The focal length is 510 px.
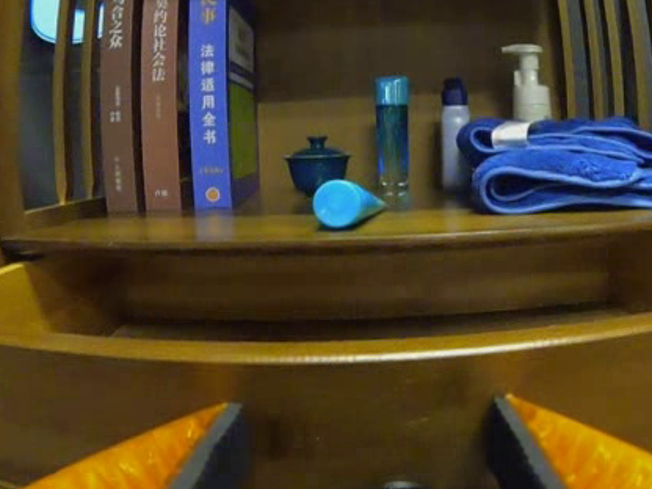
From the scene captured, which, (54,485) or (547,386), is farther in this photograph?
(547,386)

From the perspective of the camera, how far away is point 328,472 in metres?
0.161

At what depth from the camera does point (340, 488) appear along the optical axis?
0.531ft

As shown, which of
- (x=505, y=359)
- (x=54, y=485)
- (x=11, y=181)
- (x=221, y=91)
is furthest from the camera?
(x=221, y=91)

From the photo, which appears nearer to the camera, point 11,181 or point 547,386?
point 547,386

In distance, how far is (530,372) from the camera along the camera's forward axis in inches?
5.95

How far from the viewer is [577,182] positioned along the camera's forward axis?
0.344 m

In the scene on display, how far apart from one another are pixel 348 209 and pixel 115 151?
288 mm

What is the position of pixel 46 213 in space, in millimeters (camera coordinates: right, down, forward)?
(-245, -26, 402)

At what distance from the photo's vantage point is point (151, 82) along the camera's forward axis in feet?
1.613

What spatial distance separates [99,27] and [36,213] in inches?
10.15

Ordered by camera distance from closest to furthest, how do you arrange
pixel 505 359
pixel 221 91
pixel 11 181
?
1. pixel 505 359
2. pixel 11 181
3. pixel 221 91

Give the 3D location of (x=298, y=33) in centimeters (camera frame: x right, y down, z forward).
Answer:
(-4.1, -32.0, 63.1)

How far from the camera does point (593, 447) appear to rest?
0.107 metres

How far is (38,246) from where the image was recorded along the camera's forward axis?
34.1cm

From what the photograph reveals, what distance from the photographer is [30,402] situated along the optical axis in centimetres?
16.6

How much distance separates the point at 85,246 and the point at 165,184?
0.612 feet

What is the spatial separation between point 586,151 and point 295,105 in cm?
39.7

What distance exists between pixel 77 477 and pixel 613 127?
0.454 meters

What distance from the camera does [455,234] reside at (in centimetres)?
32.6

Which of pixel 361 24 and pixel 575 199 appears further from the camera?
pixel 361 24

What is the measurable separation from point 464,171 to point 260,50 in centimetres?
33.4

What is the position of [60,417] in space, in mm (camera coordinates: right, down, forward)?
(-101, 76, 166)
